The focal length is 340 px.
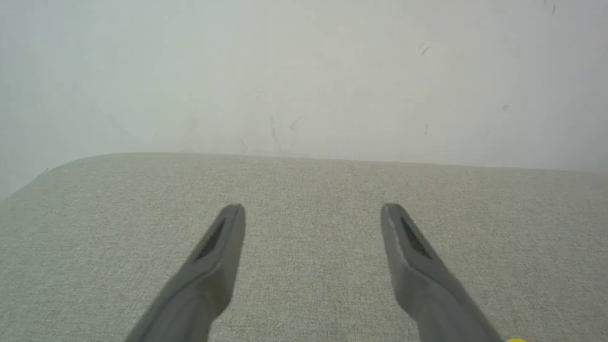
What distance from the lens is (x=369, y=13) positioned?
1.596 ft

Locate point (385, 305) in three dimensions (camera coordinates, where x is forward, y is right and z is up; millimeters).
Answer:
(225, 54, -91)

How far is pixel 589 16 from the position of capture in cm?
46.2

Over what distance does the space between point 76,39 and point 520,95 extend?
28.62 inches

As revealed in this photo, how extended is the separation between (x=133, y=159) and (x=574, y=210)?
516 mm

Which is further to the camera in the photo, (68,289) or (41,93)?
(41,93)

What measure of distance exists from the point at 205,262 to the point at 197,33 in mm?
520

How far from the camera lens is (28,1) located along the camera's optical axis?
0.511 metres

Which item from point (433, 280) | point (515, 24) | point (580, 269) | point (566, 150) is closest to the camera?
point (433, 280)

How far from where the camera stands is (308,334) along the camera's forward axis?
0.689 ft

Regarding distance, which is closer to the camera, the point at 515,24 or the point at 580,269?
the point at 580,269

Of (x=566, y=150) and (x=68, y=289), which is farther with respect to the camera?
(x=566, y=150)

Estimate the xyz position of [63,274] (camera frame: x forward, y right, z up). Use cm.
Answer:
(26.6, -18.5, -8.0)

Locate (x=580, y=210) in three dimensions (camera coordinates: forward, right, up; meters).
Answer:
(0.312, 0.272, -0.039)

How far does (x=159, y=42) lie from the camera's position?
21.11 inches

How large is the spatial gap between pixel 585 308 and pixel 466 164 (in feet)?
1.393

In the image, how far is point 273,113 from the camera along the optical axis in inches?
23.22

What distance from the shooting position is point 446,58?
1.686 ft

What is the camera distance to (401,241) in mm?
81

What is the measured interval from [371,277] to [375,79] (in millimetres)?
378

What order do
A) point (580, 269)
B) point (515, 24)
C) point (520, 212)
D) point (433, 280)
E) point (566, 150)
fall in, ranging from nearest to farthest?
1. point (433, 280)
2. point (580, 269)
3. point (520, 212)
4. point (515, 24)
5. point (566, 150)

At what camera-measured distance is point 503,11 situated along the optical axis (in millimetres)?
470

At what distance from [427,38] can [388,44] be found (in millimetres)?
59
